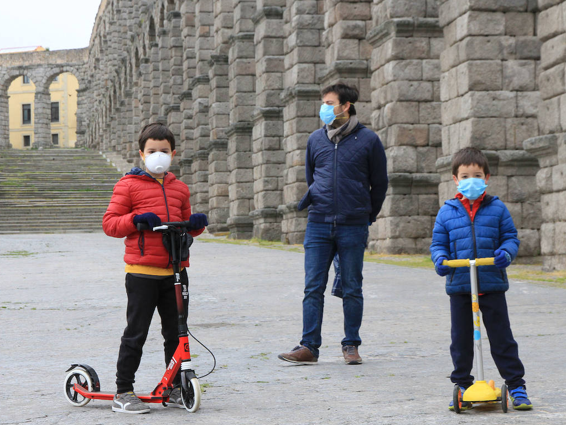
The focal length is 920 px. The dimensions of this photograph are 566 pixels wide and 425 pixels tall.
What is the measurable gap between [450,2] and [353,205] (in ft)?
29.1

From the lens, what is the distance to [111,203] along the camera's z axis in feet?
15.9

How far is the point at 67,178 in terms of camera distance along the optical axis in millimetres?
42280

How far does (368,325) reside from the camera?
791cm

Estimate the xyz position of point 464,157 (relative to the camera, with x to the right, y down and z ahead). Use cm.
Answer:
(92, -28, 466)

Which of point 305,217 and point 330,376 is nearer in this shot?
point 330,376

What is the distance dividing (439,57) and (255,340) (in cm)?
1065

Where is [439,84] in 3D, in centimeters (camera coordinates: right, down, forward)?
(286, -233, 1680)

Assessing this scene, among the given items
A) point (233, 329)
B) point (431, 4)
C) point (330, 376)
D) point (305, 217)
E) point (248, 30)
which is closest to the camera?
point (330, 376)

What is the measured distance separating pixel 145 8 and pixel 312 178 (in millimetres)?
41780

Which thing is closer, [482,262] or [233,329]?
[482,262]

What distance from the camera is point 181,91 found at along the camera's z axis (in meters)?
37.9

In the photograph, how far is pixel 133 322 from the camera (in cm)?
468

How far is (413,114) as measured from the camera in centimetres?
1661

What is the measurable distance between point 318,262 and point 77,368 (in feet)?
6.91

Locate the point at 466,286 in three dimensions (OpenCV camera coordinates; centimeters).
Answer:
(91, 37, 458)

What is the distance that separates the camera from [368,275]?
12.2 m

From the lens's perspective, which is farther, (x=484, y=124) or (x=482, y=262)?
(x=484, y=124)

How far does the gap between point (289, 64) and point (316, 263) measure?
16.3 metres

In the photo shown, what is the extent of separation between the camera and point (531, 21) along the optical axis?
1385cm

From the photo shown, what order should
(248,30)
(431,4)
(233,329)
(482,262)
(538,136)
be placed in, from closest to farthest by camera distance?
(482,262) < (233,329) < (538,136) < (431,4) < (248,30)

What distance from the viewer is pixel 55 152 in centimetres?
5118

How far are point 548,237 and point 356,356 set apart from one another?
6572mm
